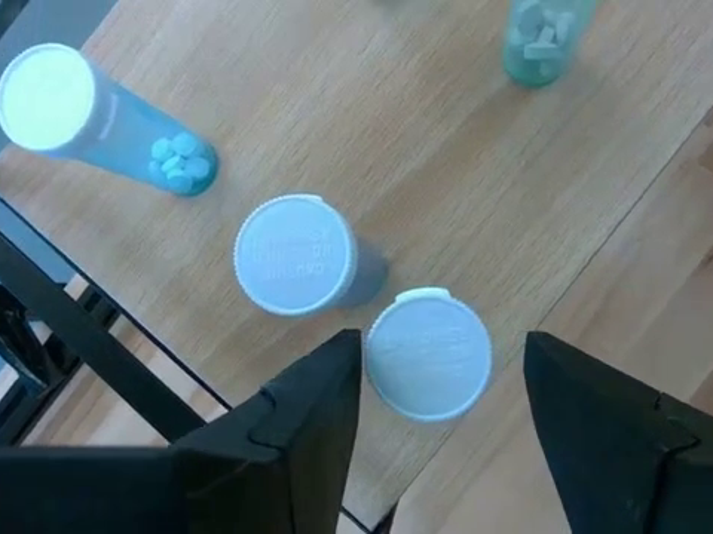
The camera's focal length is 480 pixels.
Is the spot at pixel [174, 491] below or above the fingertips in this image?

Below.

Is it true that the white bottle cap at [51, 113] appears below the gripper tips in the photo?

No.

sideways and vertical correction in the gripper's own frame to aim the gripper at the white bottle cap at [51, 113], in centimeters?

8.9 left, 5.2 up

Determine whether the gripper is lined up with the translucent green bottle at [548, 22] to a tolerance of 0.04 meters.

No.

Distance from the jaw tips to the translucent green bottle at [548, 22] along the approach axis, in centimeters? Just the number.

7.2

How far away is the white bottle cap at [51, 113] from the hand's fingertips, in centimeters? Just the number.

10.4

